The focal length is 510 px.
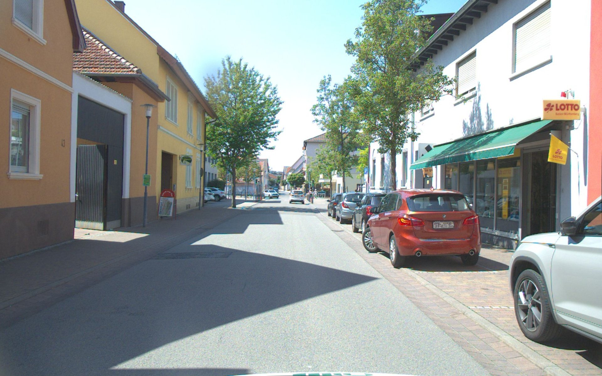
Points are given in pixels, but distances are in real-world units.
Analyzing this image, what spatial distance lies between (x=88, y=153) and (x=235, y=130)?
22.6 meters

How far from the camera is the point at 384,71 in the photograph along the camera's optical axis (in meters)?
15.5

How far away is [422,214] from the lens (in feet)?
32.8

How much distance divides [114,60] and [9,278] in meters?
13.5

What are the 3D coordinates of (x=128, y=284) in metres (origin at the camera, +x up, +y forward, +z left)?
(-1.36, 7.28, 2.55)

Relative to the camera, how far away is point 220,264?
9.18 m

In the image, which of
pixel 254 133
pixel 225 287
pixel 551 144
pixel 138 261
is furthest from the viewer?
pixel 254 133

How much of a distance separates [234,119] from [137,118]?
807 inches

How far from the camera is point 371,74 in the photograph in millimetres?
14549

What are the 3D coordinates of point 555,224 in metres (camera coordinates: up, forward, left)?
(-0.38, 4.99, -2.46)

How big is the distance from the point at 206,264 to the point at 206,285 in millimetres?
2238

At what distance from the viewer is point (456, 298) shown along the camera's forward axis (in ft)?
22.7

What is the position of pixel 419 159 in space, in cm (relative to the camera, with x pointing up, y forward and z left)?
(96, 1945, -437)

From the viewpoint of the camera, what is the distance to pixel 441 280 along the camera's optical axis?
8128 millimetres

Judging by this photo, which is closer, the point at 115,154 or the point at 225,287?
the point at 225,287

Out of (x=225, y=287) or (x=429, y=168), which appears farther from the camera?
(x=429, y=168)

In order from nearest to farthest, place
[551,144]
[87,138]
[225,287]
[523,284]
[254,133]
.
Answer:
1. [523,284]
2. [225,287]
3. [551,144]
4. [87,138]
5. [254,133]

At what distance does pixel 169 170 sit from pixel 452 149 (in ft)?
59.2

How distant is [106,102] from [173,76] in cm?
1066

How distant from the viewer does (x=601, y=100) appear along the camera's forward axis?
9942 mm

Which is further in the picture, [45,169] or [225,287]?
[45,169]

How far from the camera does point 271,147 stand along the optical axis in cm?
4512

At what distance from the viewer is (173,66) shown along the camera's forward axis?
2673 centimetres
